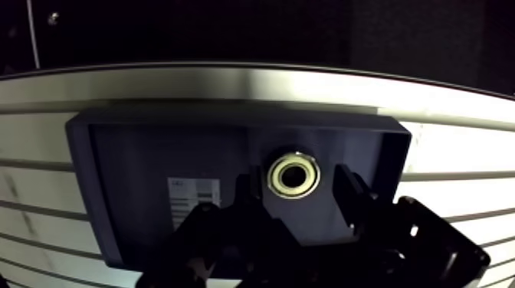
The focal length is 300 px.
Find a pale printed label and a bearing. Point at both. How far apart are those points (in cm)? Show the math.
Pale printed label: pixel (193, 191), depth ≈ 20.1 cm
Bearing: pixel (293, 176), depth ≈ 18.6 cm
Offset in the image plane ≈ 6.8 cm
Depth offset = 20.1 - 18.6 = 1.5 cm
Straight-line distance = sqrt(offset in the image plane^2 + depth offset^2) = sqrt(6.8^2 + 1.5^2) = 7.0 cm
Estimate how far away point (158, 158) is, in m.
0.190
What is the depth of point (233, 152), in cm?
18.8
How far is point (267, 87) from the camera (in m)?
0.177
